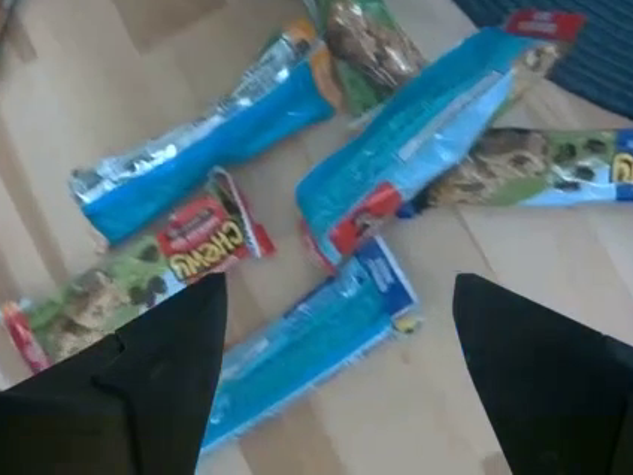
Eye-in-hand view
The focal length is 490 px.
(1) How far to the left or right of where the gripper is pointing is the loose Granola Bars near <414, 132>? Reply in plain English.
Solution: 32 millimeters right.
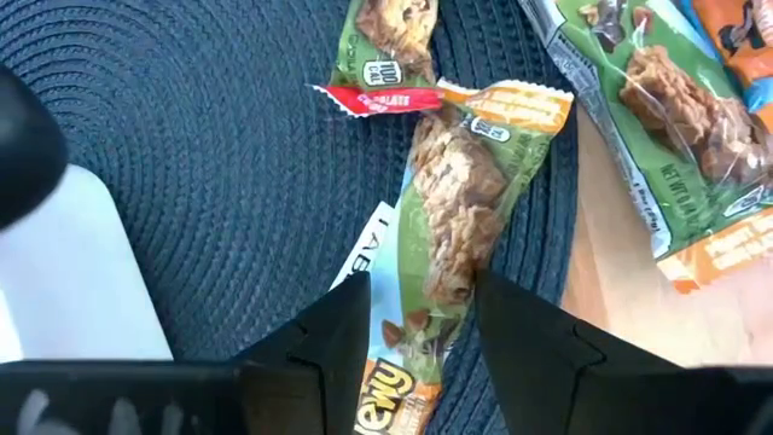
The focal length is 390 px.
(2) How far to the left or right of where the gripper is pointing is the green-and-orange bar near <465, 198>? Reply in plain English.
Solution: 11 millimeters right.
